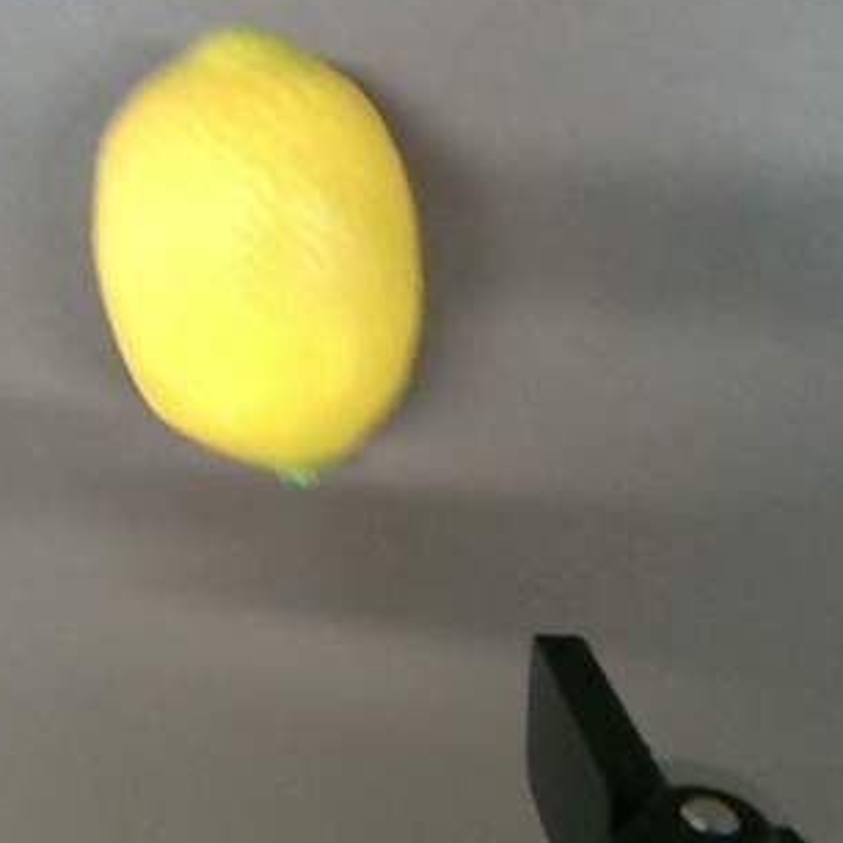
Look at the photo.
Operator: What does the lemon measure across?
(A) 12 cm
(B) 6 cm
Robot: B
